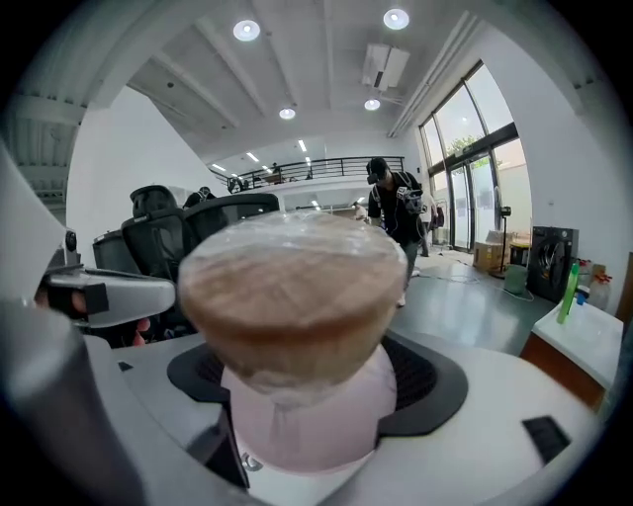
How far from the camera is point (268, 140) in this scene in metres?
4.04

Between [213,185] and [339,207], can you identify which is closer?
[213,185]

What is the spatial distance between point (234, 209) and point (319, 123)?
17.044 ft

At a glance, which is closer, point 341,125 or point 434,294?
point 434,294

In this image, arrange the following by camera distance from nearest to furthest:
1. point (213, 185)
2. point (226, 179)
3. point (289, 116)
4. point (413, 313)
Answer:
point (413, 313), point (213, 185), point (289, 116), point (226, 179)

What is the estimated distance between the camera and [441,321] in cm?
97.0

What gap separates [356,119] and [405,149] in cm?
190.2

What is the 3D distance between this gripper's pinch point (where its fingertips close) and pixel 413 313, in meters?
1.48

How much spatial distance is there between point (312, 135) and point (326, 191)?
1.90m

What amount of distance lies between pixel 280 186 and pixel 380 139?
379.7cm

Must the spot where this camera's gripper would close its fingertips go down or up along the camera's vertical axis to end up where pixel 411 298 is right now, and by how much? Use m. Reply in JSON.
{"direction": "down", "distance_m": 0.436}

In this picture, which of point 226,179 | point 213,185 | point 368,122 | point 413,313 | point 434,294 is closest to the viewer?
point 413,313

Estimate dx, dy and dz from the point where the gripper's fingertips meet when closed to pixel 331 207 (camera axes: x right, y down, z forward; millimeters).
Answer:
(600, -1730, 5137)

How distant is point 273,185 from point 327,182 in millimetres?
1819

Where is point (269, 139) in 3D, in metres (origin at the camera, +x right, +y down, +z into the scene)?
(-1.473, -3.660, 4.024)

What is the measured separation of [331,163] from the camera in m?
4.51

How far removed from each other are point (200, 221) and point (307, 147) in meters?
5.15

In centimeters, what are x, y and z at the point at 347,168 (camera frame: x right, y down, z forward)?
(107.1, -282.3, 451.9)

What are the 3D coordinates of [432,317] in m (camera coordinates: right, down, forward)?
(1.022, 0.561, 1.048)

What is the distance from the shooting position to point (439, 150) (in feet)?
9.52

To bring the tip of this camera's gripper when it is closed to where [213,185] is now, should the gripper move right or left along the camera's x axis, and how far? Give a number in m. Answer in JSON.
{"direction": "left", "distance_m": 2.129}

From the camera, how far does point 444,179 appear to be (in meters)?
3.02

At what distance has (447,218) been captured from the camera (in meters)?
3.15

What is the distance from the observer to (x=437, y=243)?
356.3cm

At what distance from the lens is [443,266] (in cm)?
216.6

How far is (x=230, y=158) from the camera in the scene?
169.04 inches

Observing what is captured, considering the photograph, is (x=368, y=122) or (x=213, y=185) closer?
(x=213, y=185)
